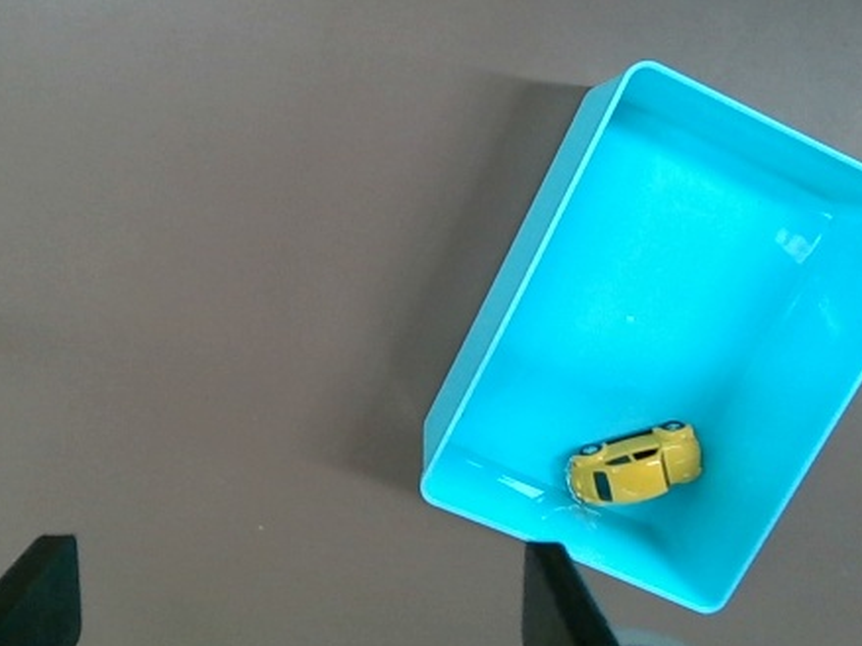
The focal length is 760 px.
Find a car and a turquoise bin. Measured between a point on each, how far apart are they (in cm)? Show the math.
Car: at (635, 466), depth ≈ 59.4 cm
Turquoise bin: at (713, 269), depth ≈ 59.3 cm
Difference in the image plane ≈ 16.6 cm
Depth difference = 59.4 − 59.3 = 0.1 cm
Straight-line distance = √(difference in the image plane² + depth difference²) = √(16.6² + 0.1²) = 16.6 cm
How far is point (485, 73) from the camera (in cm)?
56.1
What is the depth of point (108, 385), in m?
0.603
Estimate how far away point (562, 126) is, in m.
0.569
